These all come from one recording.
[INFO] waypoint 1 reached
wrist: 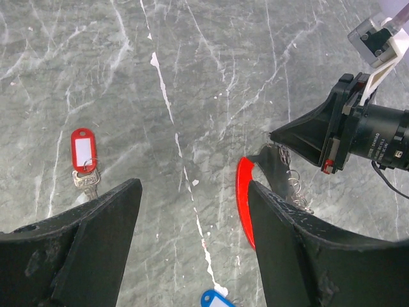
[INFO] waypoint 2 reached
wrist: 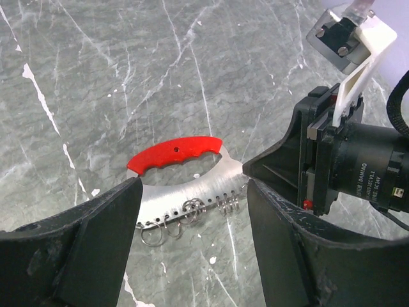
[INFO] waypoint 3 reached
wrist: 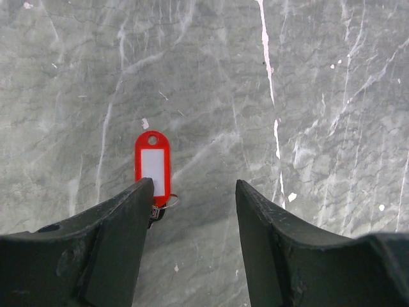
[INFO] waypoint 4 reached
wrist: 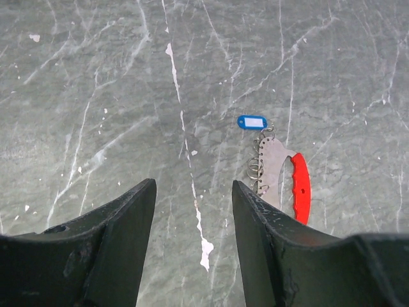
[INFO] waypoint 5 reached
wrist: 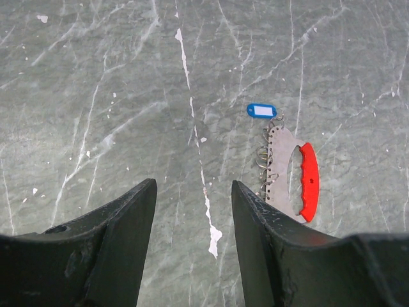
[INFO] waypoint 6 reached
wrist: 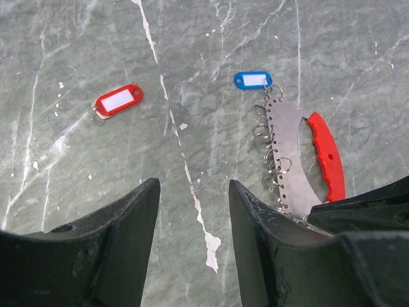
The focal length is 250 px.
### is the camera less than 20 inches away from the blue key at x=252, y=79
Yes.

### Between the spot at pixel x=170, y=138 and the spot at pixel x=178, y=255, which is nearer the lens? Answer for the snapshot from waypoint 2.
The spot at pixel x=178, y=255.

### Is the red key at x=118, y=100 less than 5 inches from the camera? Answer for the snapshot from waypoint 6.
No.

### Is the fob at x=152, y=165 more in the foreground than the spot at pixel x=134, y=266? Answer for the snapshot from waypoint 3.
No.

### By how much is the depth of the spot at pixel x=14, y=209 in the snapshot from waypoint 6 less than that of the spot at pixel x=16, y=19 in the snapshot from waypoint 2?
3.6 inches.

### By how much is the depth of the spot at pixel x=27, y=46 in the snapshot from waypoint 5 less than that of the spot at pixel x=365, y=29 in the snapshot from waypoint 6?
2.4 inches.

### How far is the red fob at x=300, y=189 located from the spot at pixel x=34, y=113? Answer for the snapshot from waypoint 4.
About 14.6 inches.

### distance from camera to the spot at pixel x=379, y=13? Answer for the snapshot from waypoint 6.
About 15.0 inches.

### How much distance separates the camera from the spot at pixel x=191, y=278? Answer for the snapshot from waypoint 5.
About 11.5 inches.

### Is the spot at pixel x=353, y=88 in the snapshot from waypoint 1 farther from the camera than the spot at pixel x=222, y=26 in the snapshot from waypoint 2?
No.

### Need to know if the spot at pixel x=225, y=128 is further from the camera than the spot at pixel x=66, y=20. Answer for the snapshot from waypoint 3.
Yes.

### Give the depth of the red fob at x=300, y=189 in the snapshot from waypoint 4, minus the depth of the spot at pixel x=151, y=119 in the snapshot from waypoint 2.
2.4 inches.

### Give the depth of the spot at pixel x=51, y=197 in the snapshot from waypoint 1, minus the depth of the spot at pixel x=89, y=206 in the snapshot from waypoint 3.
3.5 inches.

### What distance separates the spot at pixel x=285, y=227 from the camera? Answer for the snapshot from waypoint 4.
About 3.2 inches.

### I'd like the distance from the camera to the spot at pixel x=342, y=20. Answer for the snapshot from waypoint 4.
About 20.1 inches.

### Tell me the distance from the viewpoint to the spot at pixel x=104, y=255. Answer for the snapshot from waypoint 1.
About 3.8 inches.

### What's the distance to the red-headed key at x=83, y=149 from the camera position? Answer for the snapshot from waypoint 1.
About 10.0 inches.

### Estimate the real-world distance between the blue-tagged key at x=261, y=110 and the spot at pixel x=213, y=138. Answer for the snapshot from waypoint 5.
About 3.6 inches.

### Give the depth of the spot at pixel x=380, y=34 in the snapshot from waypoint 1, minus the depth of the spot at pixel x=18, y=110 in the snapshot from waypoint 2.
-2.2 inches.

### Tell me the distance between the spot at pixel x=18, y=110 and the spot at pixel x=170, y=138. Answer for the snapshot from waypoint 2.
About 6.5 inches.

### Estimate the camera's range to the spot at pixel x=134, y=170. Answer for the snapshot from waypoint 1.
About 10.7 inches.

